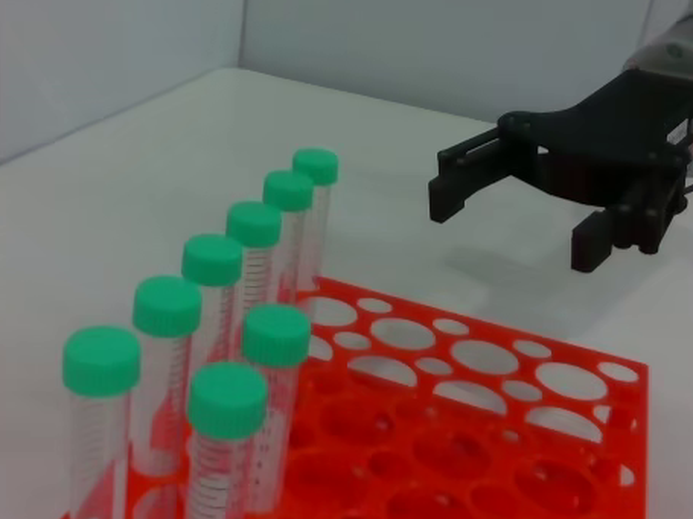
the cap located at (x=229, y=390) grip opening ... 2.0 cm.
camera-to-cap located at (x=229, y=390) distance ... 24.4 cm.
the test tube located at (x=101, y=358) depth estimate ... 25.1 cm.
